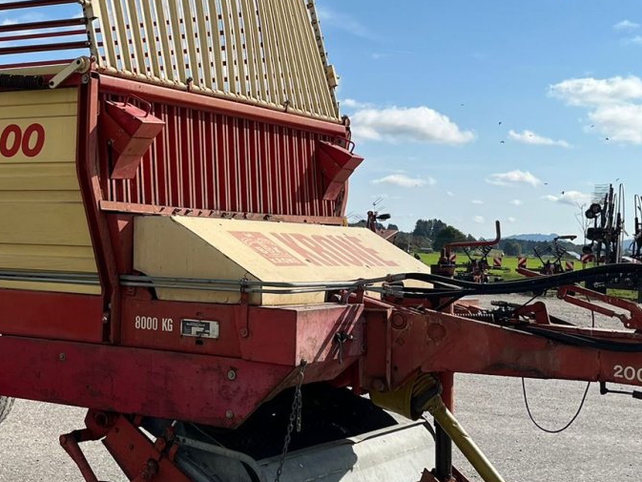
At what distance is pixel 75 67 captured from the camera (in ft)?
14.8

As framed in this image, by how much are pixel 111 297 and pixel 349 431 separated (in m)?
1.39

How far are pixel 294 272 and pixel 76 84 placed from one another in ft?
3.95

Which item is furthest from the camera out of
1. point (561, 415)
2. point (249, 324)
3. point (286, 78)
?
point (561, 415)

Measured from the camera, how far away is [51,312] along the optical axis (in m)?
4.97

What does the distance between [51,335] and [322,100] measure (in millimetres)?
2346

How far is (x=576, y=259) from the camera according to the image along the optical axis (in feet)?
61.6

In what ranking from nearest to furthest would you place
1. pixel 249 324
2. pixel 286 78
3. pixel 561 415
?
pixel 249 324 → pixel 286 78 → pixel 561 415

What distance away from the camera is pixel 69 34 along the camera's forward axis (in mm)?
4814

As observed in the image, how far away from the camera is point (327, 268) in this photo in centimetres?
517

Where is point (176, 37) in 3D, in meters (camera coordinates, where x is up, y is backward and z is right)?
(0.95, -5.24, -0.68)

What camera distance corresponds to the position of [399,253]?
6.33 m

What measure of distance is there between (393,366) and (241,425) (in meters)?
0.70

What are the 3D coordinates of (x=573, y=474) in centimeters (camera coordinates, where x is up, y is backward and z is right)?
(-146, -754, 156)

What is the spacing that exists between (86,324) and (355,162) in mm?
2158

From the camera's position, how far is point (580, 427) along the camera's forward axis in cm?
951

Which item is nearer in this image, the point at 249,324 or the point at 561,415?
the point at 249,324

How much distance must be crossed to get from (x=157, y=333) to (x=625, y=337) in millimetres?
1841

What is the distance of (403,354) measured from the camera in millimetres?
4925

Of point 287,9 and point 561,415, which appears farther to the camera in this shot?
point 561,415

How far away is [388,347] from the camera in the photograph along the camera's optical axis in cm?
494

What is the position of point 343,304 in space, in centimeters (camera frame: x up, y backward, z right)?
(-27, -491, 9)

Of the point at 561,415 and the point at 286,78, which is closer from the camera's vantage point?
the point at 286,78
